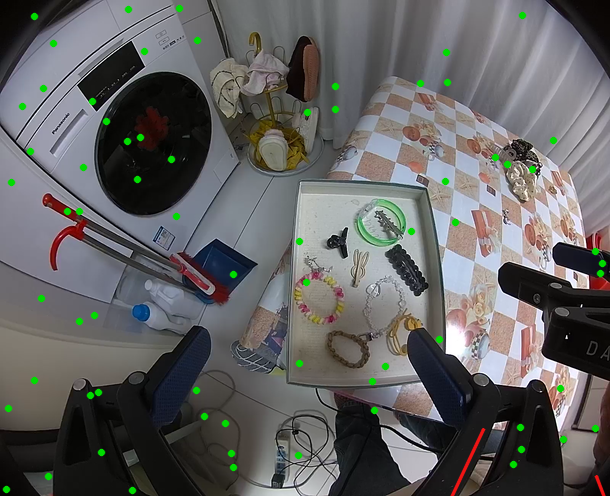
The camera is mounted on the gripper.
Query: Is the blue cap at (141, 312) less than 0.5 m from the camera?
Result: No
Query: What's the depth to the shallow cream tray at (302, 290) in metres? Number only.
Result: 0.327
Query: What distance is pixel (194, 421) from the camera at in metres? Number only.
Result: 0.744
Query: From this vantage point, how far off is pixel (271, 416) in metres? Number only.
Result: 0.756
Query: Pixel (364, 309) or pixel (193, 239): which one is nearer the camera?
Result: pixel (364, 309)
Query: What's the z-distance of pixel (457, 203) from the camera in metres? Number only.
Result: 0.369
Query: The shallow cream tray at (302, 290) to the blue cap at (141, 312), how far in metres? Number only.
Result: 0.667
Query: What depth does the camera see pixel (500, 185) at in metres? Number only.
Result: 0.380
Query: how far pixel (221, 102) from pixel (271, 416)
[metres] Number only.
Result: 1.218
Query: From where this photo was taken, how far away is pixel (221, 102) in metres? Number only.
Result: 0.705
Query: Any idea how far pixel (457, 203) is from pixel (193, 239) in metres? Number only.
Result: 1.031
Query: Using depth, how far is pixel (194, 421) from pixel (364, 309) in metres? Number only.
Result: 0.940
